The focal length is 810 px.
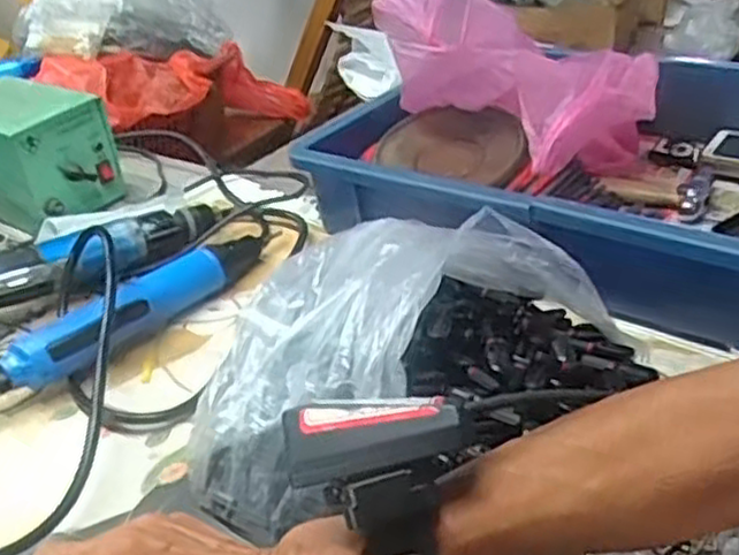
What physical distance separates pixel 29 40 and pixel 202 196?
0.37 meters

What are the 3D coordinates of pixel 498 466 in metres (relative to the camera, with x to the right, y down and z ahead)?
(0.049, 0.071, 0.305)

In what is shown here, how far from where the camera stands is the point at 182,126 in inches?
40.16

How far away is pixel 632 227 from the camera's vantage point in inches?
18.31

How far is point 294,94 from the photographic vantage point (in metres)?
1.13

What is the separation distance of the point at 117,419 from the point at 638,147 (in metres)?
0.49

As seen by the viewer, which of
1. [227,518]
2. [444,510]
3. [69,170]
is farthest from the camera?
[69,170]

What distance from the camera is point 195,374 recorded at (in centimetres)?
52.8

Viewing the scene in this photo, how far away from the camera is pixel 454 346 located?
44.3 centimetres

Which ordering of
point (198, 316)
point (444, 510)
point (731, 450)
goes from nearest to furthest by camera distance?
point (731, 450) → point (444, 510) → point (198, 316)

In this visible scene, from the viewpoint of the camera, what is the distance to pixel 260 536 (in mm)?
393

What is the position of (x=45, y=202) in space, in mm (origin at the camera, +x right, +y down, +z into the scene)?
(-284, -66, 708)

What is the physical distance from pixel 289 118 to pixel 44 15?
356 millimetres

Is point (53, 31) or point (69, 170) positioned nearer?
point (69, 170)

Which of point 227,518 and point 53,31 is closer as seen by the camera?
point 227,518

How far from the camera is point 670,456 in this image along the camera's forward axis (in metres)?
0.28

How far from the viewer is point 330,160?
59.4cm

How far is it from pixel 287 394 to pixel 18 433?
19.8 cm

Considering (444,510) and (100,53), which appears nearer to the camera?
(444,510)

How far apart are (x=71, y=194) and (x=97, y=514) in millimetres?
361

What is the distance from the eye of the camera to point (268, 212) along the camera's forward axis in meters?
0.68

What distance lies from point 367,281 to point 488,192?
0.419ft

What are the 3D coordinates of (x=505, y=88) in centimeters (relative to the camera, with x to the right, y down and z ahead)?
(10.0, -13.8, 59.6)
